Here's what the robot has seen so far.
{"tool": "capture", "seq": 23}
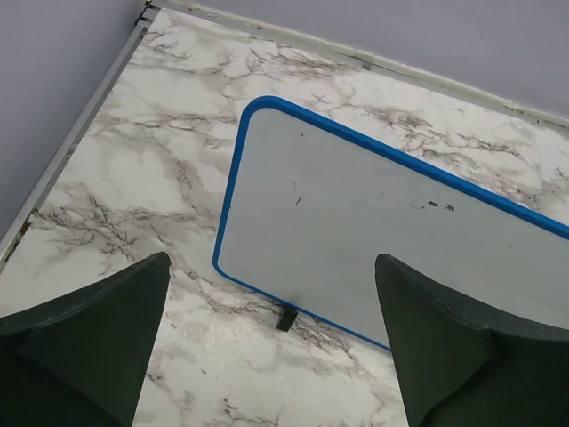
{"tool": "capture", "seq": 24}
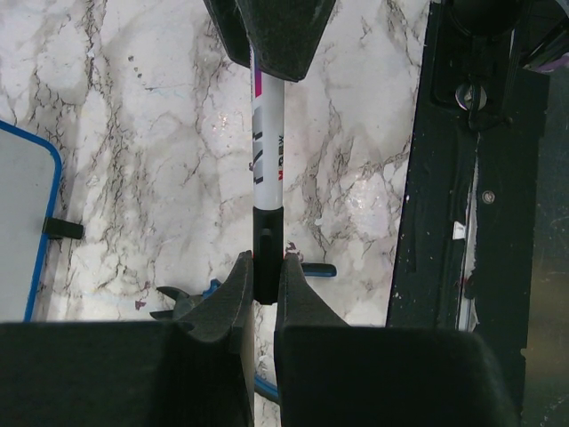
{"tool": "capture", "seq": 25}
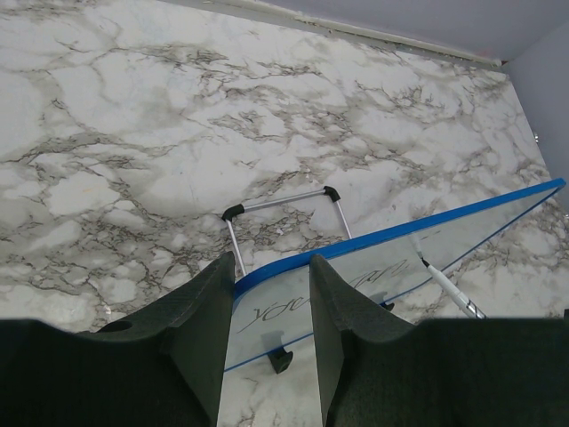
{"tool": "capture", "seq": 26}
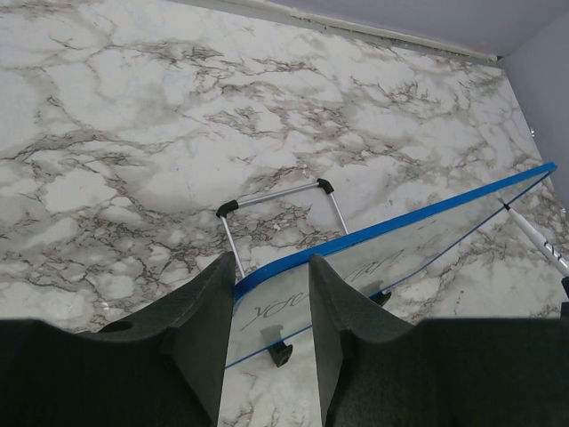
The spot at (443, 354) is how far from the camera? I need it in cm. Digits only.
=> 3.2
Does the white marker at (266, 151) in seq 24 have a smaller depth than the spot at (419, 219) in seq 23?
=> yes
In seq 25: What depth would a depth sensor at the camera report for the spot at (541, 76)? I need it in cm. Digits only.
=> 74.9
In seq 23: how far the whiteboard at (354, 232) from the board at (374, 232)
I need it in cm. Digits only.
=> 1.4
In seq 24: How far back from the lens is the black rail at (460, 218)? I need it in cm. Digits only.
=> 31.7
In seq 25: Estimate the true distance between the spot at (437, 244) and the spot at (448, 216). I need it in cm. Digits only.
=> 5.2
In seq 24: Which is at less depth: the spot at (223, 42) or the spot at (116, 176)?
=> spot at (223, 42)
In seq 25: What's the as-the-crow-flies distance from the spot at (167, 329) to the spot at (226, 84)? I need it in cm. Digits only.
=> 40.6
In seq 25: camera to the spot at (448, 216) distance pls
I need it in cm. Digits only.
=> 20.6
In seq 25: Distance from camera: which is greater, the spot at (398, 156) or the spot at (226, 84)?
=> spot at (398, 156)
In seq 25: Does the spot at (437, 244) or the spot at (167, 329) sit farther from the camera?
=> spot at (437, 244)
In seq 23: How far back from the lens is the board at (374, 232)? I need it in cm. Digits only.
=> 24.7
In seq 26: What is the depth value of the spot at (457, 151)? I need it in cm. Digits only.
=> 59.9
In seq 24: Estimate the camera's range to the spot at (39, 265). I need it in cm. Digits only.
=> 27.3
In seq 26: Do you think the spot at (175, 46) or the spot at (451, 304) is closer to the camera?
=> spot at (175, 46)
